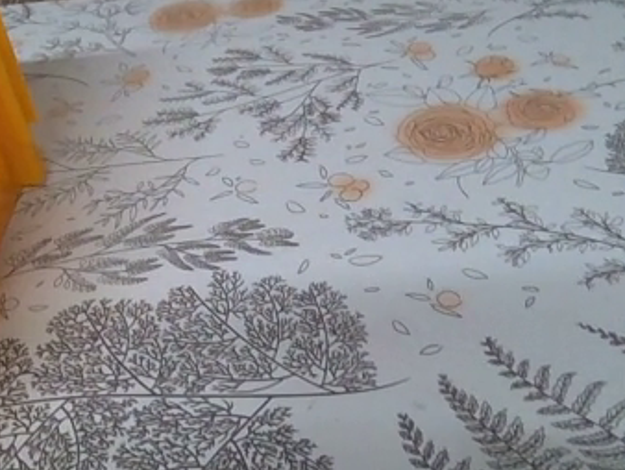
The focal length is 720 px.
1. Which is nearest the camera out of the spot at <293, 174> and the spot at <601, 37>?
The spot at <293, 174>
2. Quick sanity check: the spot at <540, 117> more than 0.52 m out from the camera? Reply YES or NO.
NO
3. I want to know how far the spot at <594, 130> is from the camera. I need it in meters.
0.296 m
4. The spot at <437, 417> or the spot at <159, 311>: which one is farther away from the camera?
The spot at <159, 311>
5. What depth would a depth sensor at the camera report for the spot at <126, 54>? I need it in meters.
0.377 m
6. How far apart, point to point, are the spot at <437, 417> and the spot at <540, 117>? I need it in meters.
0.155 m
